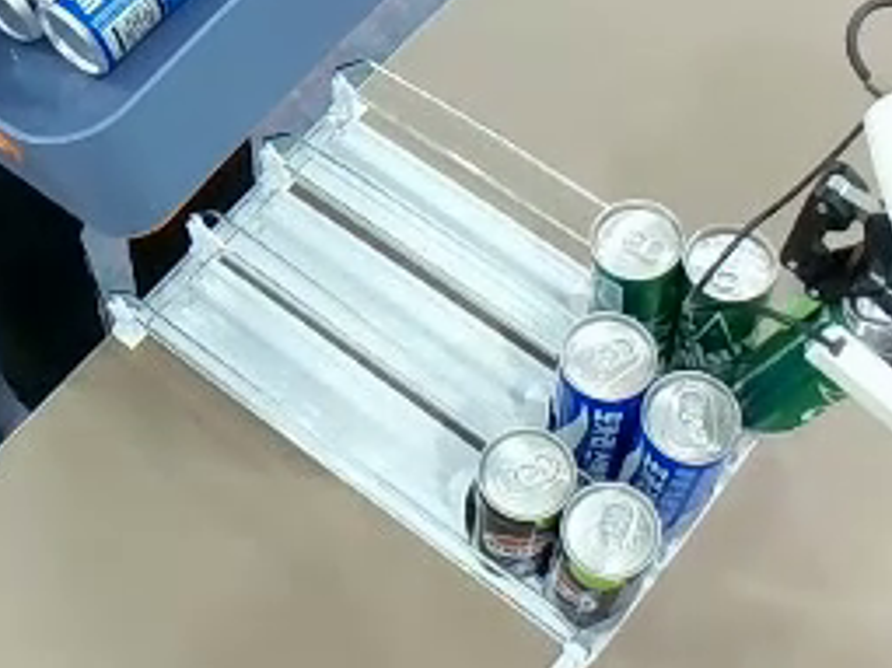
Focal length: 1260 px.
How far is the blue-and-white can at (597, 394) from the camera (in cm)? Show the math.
Actual size: about 4.4 cm
Edges: (558, 384), (639, 405)
Size in the image = sqrt((639 - 558)^2 + (405 - 384)^2) = 84 px
Distance from the camera = focal length * actual size / size in the image = 1260 * 4.4 / 84 = 66.0 cm
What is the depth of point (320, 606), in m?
0.75
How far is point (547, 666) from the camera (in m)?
0.72
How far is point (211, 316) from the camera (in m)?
0.83
